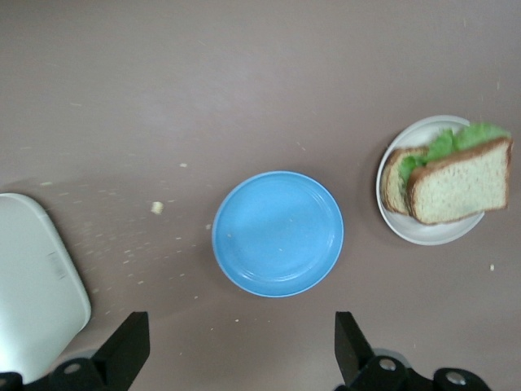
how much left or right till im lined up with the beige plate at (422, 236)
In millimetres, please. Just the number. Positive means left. -270
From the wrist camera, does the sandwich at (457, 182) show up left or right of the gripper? right
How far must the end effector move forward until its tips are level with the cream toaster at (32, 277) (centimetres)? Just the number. 21.1
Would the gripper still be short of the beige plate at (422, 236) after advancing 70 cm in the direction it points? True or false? false
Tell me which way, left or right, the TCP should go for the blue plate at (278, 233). right
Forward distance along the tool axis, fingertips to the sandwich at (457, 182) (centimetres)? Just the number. 28.1
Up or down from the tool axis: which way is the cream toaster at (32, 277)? down
